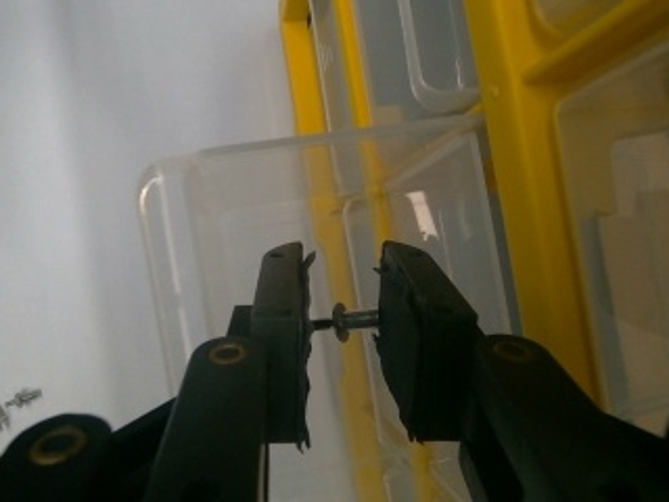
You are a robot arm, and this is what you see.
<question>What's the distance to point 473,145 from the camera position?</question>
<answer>4 in.</answer>
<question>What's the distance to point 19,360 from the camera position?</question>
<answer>10 in.</answer>
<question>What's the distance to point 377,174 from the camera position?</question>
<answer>7 in.</answer>
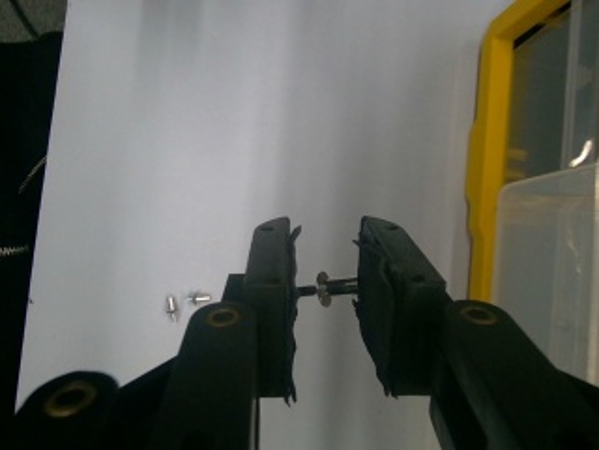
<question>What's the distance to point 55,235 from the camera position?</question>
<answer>10 in.</answer>
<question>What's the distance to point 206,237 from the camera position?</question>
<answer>11 in.</answer>
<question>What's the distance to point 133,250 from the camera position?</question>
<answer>11 in.</answer>
